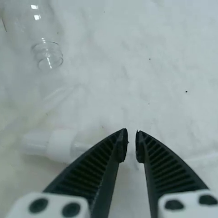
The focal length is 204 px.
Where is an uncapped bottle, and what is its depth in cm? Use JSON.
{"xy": [41, 43], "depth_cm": 17.5}
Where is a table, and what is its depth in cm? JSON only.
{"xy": [194, 67], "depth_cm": 16.2}
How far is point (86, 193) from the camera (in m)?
0.080
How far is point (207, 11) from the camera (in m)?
0.170
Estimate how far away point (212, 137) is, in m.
0.151
